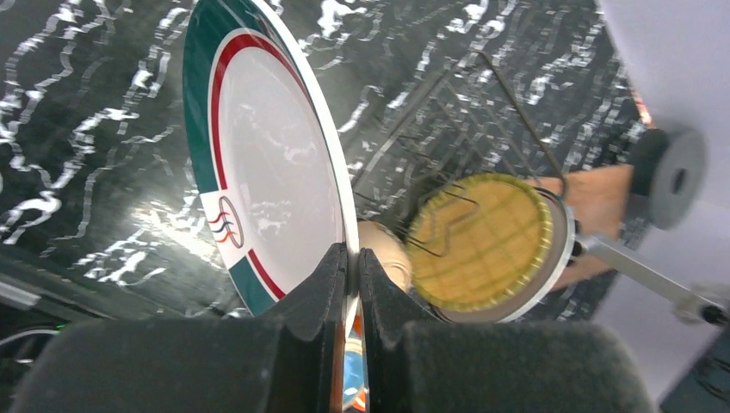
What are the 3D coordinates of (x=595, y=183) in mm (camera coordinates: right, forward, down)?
(437, 679, -49)

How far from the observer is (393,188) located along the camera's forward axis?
488 mm

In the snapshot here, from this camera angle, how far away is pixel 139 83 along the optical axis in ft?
1.08

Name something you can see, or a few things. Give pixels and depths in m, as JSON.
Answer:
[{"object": "yellow plate", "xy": [482, 241], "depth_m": 0.435}, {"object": "white plate", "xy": [267, 163], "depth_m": 0.182}]

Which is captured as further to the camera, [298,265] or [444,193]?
[444,193]

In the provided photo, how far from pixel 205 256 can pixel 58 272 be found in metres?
0.13

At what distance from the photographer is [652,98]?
699 mm

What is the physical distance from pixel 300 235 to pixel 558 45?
57.1 cm

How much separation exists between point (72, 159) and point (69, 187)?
0.03m

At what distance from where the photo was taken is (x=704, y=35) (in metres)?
0.54

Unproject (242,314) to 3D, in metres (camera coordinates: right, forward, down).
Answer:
(-0.135, 0.431, 0.121)

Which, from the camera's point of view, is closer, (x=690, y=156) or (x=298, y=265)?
(x=298, y=265)

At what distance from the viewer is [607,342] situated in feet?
0.11

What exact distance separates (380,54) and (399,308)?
0.40 metres

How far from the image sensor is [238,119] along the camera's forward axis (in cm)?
18.4

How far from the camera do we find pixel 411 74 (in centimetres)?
45.7

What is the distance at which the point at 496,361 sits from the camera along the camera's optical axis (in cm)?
3.1

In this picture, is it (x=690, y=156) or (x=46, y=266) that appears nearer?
(x=46, y=266)
